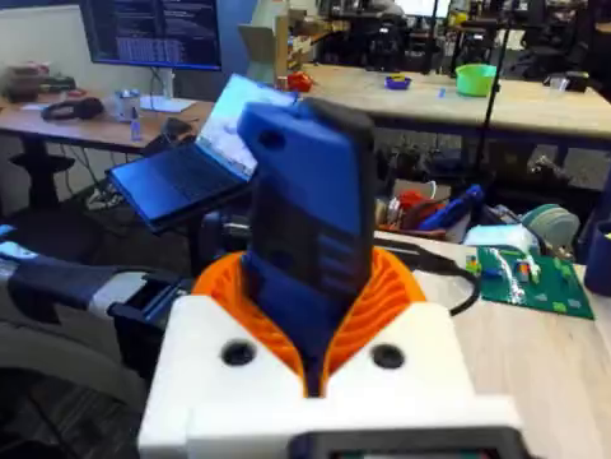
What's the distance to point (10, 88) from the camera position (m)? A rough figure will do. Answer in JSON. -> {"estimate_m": 2.1}
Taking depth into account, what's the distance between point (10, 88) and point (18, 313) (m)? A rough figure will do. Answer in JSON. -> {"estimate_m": 2.1}
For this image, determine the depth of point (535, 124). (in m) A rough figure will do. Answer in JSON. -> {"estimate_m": 2.0}
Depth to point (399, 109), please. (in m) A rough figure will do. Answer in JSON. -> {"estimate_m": 2.1}
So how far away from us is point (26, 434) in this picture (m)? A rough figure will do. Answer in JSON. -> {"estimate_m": 1.5}
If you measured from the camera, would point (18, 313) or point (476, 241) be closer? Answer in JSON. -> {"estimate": "point (18, 313)"}
